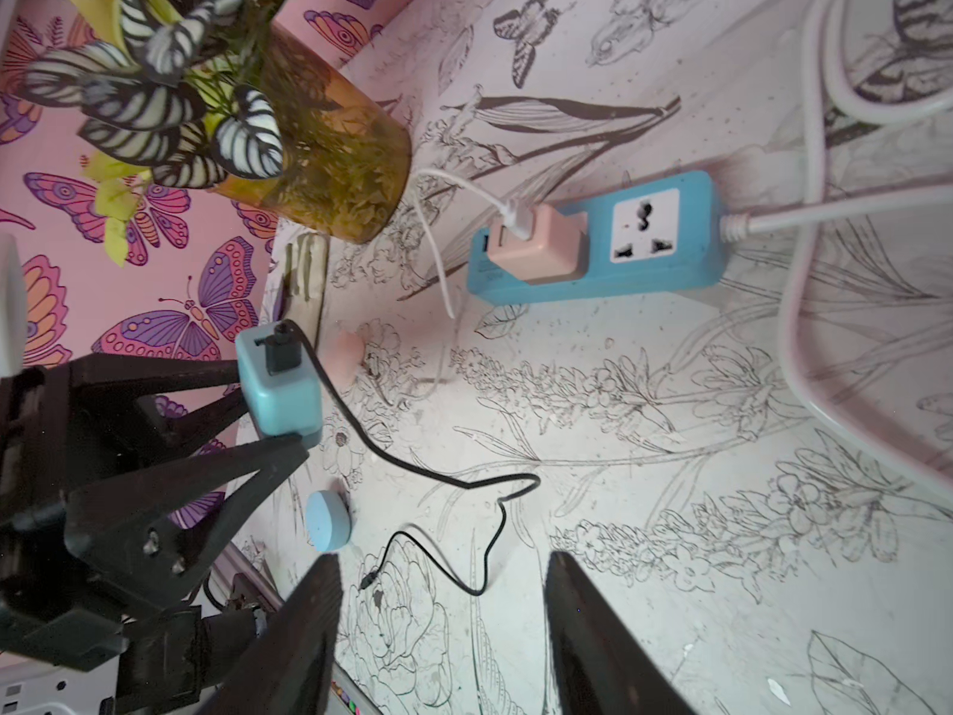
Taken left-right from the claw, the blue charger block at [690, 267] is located 12.3 cm to the right.
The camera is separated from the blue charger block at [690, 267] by 20.3 cm.
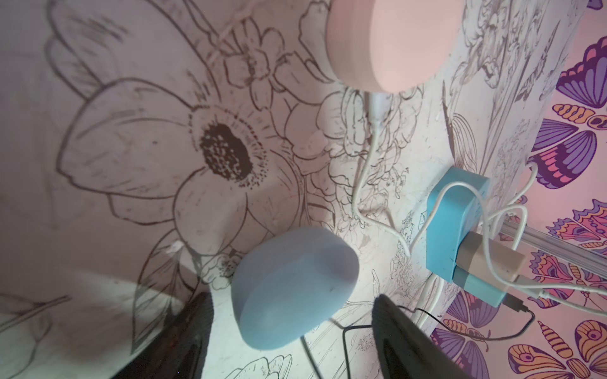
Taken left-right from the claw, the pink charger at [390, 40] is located 3.3 cm to the right.
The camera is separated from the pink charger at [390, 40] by 7.1 cm.
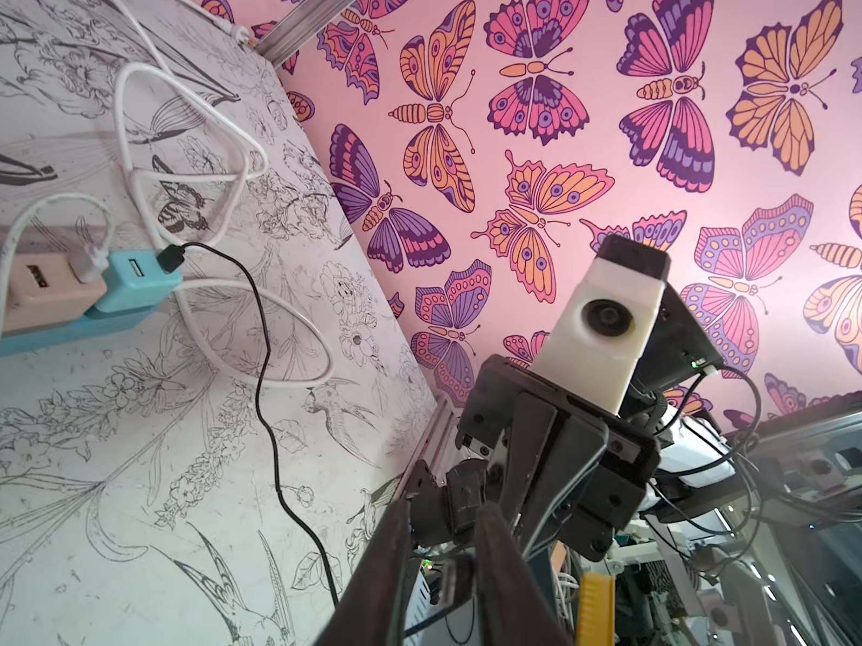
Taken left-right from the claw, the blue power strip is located 23.7 cm to the left.
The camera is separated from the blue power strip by 24.8 cm.
